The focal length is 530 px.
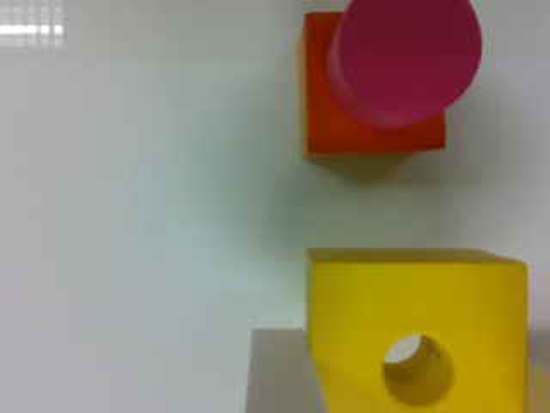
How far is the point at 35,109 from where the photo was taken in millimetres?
181

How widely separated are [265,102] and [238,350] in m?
0.087

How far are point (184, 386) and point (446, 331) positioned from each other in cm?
10.4

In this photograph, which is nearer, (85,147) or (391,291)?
(391,291)

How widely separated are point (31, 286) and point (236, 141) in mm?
87

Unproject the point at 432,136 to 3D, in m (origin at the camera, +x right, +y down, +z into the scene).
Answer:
(0.045, -0.020, 0.154)

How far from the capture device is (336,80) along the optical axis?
13.9 centimetres

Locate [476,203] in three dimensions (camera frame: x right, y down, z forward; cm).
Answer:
(7.0, -0.1, 18.5)

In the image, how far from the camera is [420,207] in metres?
0.185

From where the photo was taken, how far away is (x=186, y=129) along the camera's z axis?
182 mm

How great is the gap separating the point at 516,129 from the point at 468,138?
0.055ft

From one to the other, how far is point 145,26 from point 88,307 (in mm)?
98

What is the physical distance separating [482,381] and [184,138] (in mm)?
118

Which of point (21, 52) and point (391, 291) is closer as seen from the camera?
point (391, 291)

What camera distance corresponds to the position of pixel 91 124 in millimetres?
181

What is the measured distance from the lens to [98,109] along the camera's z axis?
0.181 metres

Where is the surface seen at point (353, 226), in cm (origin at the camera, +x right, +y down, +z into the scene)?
(2.7, 0.7, 18.5)

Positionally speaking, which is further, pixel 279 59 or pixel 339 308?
pixel 279 59

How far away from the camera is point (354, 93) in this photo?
0.129 m

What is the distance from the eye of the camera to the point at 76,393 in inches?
7.35

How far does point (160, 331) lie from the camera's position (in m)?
0.186
